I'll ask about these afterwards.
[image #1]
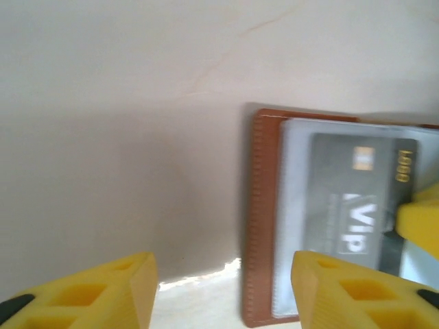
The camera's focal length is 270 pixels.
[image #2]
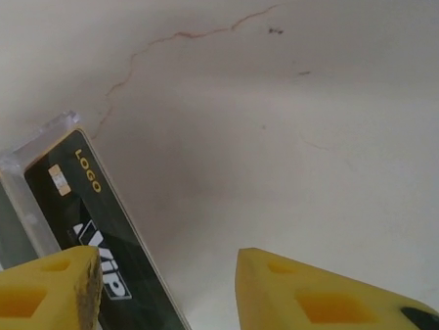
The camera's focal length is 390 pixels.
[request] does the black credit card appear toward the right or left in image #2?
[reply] Left
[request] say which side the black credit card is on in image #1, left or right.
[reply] Right
